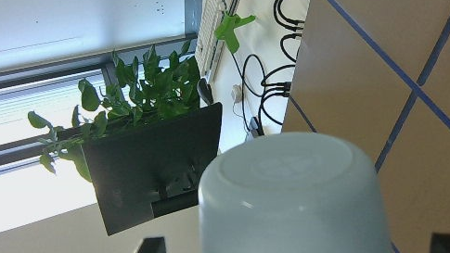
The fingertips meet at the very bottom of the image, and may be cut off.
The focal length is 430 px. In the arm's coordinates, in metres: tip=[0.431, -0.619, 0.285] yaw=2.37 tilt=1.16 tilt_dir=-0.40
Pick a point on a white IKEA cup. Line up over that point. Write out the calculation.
White IKEA cup: at (295, 237)
Spot straight below the gripper: right of the picture
Offset right in the picture ≈ 0.029 m (measured in the arm's xy plane; from this camera angle, the point appears left of the landing spot)
Offset up in the picture ≈ 0.036 m
Picture right, in the arm's axes = (cos(yaw), sin(yaw)) = (cos(2.37), sin(2.37)) = (-0.717, 0.697)
Picture up, in the arm's axes = (-sin(yaw), cos(yaw)) = (-0.697, -0.717)
Move = offset right · picture right + offset up · picture up = 0.029 · (-0.717, 0.697) + 0.036 · (-0.697, -0.717) = (-0.046, -0.006) m
New position = tip + move = (0.431, -0.619) + (-0.046, -0.006) = (0.385, -0.625) m
Distance to move = √((-0.046)² + (-0.006)²) = 0.046 m
Lined up before moving (within 0.02 m)? 0.046 ≥ 0.02, so no
